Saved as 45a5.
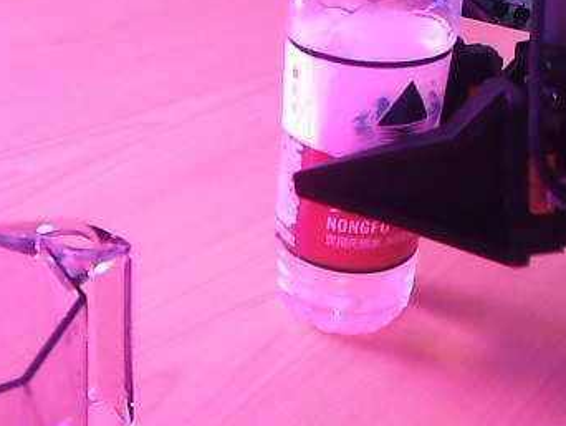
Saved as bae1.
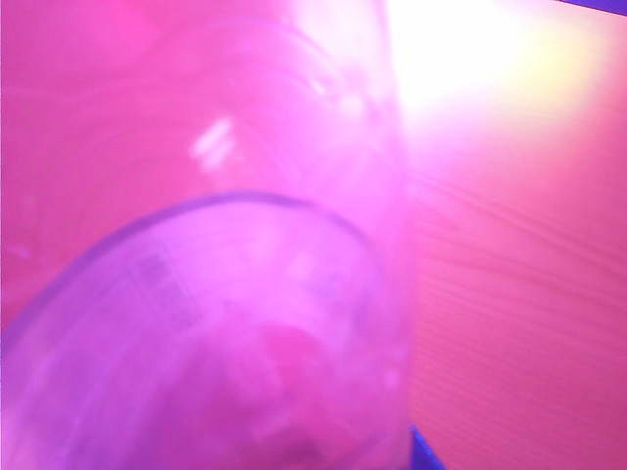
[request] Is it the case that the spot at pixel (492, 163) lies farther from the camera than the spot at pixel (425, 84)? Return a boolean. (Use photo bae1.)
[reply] false
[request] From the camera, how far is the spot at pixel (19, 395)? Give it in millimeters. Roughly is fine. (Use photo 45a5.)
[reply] 160 mm
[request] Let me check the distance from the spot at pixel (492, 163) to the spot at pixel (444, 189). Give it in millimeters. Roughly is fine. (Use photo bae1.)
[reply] 46 mm
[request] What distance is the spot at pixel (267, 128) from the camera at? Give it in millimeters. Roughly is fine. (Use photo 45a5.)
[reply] 530 mm
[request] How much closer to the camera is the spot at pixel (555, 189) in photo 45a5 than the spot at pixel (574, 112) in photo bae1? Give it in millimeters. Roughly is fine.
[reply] 97 mm
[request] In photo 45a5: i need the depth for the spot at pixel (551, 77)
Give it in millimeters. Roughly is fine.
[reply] 271 mm
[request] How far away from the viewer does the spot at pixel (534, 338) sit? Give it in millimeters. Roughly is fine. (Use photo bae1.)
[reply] 222 mm
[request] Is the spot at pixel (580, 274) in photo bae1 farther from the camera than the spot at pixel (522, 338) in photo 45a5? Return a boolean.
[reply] false
